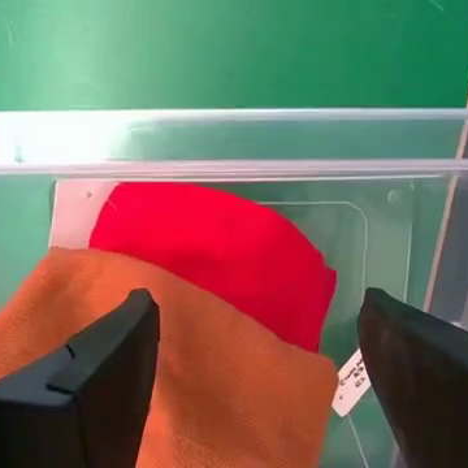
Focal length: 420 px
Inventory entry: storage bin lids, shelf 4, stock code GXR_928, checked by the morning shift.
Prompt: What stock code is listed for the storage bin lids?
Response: The stock code listed for the storage bin lids is GXR_928.

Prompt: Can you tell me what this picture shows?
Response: A gripper with two dark fingers is over a clear plastic container holding orange and red fabric, with a green surface behind it.

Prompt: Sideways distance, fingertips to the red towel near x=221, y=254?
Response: 0.9 centimetres to the left

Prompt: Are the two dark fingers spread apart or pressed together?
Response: Spread apart

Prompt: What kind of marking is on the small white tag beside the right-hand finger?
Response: Small dark lettering

